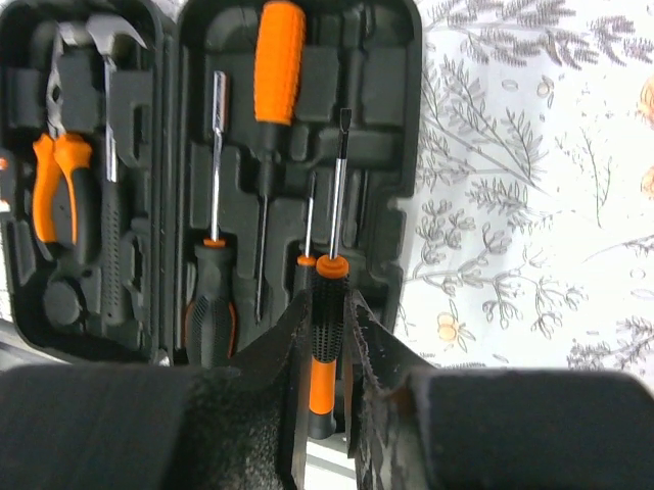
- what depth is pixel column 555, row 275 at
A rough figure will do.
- about 0.22 metres
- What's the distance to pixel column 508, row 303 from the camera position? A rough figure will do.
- about 0.23 metres
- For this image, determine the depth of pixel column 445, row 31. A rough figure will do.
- about 0.21 metres
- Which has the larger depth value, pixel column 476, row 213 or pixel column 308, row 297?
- pixel column 476, row 213
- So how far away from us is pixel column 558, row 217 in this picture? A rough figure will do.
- about 0.21 metres
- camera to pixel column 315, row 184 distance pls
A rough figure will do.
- about 0.22 metres
